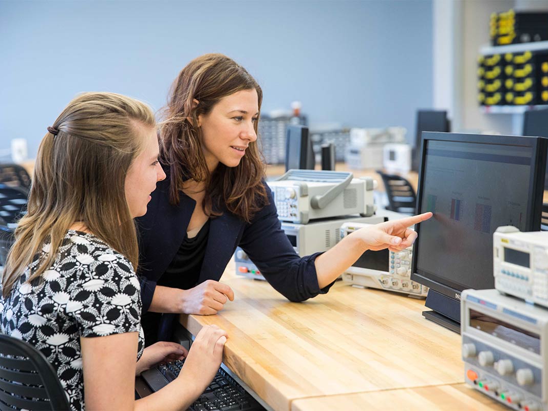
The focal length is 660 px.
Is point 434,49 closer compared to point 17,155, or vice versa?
point 17,155

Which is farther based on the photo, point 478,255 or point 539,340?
point 478,255

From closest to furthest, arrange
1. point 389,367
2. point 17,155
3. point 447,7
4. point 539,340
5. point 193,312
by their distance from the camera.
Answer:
point 539,340 < point 389,367 < point 193,312 < point 17,155 < point 447,7

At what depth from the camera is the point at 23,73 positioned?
552 cm

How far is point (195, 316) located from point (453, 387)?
71 cm

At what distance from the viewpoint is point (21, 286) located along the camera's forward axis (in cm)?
119

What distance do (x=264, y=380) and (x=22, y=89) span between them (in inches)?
196

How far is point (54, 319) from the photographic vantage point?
3.81ft

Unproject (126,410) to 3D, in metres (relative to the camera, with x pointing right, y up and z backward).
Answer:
(-0.27, -0.37, -1.17)

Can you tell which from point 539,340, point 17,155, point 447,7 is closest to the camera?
point 539,340

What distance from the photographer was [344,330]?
4.87 ft

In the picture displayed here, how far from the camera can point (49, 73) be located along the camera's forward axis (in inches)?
220

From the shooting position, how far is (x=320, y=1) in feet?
20.8

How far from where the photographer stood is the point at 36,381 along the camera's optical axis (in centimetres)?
117

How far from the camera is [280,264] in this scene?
1812 millimetres

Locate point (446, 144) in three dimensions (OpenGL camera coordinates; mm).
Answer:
(391, 138, -1495)

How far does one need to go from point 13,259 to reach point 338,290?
0.94 m

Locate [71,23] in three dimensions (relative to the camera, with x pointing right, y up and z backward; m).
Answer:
(-1.74, 1.56, -5.61)

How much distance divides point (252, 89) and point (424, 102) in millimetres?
5310

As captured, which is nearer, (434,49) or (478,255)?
(478,255)

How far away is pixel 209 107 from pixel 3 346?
0.87 meters

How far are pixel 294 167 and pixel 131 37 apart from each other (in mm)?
3754

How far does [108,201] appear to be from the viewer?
1.26m
